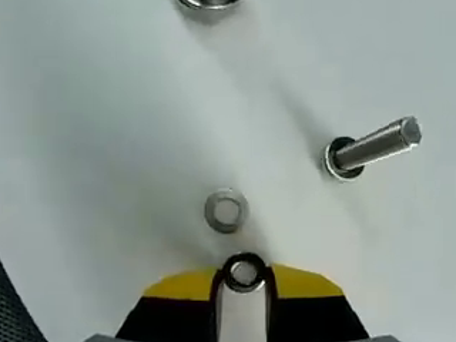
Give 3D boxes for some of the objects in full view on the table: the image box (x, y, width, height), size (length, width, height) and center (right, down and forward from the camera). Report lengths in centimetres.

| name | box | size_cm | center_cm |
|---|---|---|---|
| silver metal bolt | [323, 117, 99, 64] | [1.8, 1.4, 6.1] | [5.0, -0.6, 10.4] |

